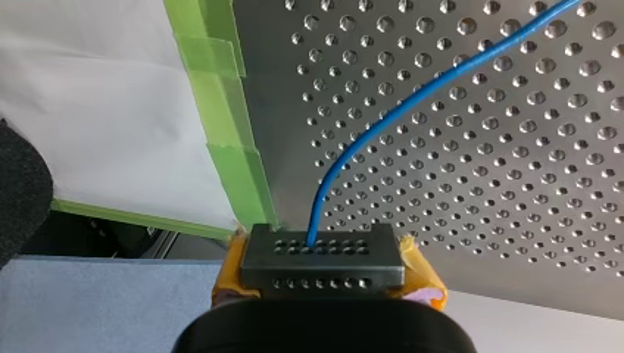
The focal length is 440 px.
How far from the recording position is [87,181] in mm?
459

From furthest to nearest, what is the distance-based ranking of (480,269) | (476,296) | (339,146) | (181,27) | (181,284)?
(181,284) > (476,296) > (480,269) > (339,146) > (181,27)

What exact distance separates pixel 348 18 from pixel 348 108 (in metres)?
0.060

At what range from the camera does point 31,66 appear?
351 millimetres

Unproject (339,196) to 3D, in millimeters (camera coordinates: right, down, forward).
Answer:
(20, 6, 352)

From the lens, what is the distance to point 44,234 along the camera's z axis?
0.788 metres

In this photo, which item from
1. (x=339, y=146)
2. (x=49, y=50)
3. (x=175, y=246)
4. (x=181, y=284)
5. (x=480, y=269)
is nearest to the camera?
(x=339, y=146)

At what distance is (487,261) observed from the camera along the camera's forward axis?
1.182ft

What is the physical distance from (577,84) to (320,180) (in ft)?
0.591

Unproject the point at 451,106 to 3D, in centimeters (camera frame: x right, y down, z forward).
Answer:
(8.0, -4.8, 25.9)

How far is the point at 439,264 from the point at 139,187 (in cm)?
29.1

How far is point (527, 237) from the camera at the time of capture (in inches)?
12.81

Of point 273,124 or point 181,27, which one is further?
point 273,124

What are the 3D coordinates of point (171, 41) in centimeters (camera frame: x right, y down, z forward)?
(-9.1, -9.3, 28.3)

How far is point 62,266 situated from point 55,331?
13.3 centimetres

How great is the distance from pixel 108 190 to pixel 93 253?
0.504m

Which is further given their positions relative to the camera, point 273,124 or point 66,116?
point 66,116

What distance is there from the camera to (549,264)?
34.0cm

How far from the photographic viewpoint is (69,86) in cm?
35.3

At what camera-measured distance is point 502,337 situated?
0.452m

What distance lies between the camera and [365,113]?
0.281m

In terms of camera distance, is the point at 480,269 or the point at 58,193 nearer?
the point at 480,269

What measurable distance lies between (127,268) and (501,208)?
1.228ft
